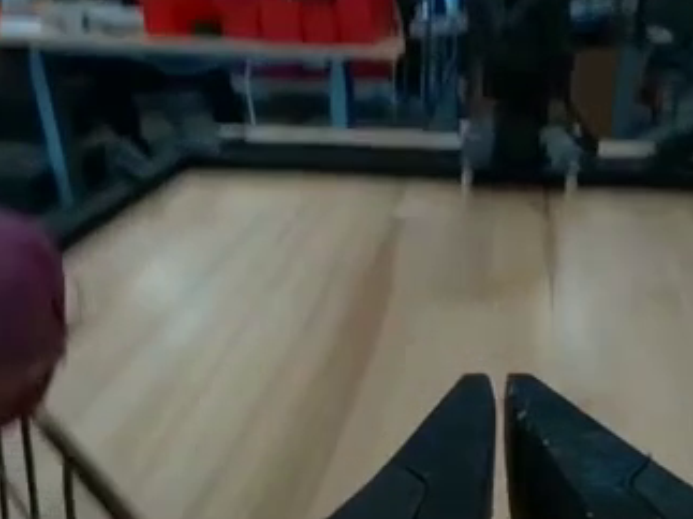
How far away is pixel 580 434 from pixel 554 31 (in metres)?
0.471

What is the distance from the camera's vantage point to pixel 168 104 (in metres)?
3.918

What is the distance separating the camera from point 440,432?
8.1cm

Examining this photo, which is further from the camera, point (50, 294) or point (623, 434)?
point (623, 434)

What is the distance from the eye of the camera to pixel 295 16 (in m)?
2.216

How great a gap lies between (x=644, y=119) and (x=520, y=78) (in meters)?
3.487

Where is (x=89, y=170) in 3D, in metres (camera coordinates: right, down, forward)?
(-1.132, -0.394, 3.311)

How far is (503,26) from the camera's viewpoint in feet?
1.605

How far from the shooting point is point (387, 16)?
2339 mm

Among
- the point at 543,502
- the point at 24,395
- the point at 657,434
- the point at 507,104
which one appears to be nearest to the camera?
the point at 543,502

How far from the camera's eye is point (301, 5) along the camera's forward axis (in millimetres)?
2198

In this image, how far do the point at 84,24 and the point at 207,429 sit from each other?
2.642 meters

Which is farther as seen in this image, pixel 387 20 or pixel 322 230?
pixel 387 20

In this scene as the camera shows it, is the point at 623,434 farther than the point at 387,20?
No

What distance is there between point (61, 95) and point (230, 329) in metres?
2.952

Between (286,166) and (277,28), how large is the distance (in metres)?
1.592

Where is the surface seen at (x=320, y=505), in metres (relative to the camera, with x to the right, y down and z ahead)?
(-0.011, 0.112, 0.315)

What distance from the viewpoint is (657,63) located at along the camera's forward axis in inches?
142.66

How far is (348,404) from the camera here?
0.384 meters

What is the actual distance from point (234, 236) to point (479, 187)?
262 millimetres

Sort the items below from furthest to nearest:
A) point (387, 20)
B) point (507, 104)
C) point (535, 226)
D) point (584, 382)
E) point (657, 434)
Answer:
point (387, 20), point (507, 104), point (535, 226), point (584, 382), point (657, 434)

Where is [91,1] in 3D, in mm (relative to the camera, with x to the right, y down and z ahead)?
(-950, -977, 2826)

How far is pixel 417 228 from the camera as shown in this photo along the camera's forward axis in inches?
24.53
